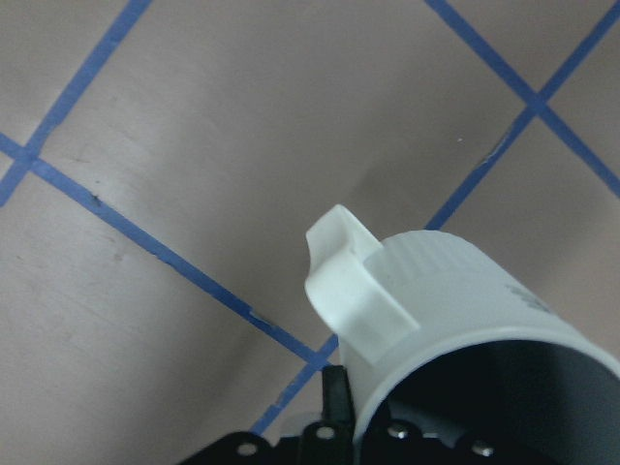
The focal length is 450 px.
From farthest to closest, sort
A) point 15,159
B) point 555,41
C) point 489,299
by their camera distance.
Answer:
point 555,41, point 15,159, point 489,299

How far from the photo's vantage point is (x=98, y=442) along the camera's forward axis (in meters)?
0.329

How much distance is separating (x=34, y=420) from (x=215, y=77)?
275 millimetres

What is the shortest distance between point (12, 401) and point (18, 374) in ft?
0.072

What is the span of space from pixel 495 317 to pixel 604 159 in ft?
0.905

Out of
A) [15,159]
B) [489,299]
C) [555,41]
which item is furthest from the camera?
[555,41]

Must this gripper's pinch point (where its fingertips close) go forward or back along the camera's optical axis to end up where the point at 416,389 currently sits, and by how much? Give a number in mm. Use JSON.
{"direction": "forward", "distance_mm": 32}

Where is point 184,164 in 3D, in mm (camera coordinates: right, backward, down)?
(-85, -294, -44)

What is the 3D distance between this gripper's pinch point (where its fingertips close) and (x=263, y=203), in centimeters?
17.1

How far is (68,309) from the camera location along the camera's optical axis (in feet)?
1.004

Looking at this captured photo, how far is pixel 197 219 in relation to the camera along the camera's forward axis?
30.3cm

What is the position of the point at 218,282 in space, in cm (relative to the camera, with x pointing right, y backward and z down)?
(-6.7, -31.4, 3.6)

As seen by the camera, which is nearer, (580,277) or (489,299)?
(489,299)

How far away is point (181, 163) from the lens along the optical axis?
29.4 centimetres

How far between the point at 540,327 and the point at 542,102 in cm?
24.8

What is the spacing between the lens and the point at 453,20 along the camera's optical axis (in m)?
0.294

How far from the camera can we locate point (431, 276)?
0.144m

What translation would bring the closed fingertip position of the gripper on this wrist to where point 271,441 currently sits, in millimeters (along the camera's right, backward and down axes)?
(-45, -185, 103)

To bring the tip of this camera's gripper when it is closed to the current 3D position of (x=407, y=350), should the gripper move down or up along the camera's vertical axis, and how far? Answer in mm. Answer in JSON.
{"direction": "up", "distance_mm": 28}

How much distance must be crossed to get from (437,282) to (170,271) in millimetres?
218

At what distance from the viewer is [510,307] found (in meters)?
0.126

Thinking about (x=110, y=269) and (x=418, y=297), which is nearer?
(x=418, y=297)

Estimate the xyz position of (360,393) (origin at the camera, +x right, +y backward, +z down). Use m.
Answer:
(0.013, -0.125, 0.045)

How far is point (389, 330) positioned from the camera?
0.122 m

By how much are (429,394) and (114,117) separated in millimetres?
244

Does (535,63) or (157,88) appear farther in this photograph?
(535,63)

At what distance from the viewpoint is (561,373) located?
0.498 feet
